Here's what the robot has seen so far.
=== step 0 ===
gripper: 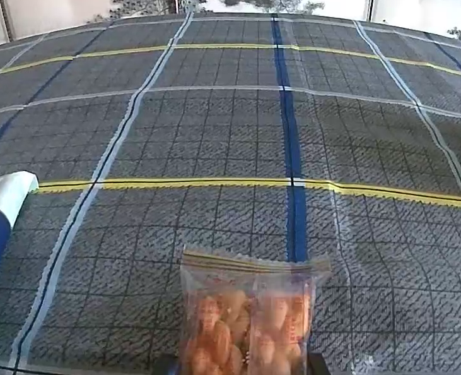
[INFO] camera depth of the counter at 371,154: 21.6 centimeters
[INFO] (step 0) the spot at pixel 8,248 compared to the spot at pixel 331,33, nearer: the spot at pixel 8,248
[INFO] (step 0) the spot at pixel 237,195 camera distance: 18.7 centimeters
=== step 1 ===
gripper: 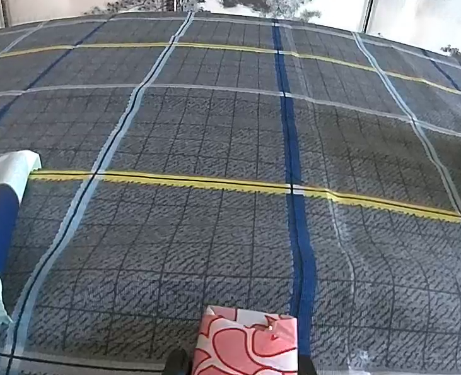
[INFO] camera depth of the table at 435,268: 16.2 centimeters
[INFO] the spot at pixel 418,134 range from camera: 26.5 centimeters
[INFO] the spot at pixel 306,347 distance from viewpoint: 12.8 centimeters
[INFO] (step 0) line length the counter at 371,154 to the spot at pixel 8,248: 20.2 centimeters
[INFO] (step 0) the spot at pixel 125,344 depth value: 12.6 centimeters
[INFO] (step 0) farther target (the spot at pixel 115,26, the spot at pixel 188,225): the spot at pixel 115,26
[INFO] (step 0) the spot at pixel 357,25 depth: 44.3 centimeters
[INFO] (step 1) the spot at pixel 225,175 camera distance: 20.2 centimeters
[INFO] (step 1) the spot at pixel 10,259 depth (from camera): 15.0 centimeters
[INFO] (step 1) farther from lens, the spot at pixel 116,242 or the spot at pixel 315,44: the spot at pixel 315,44
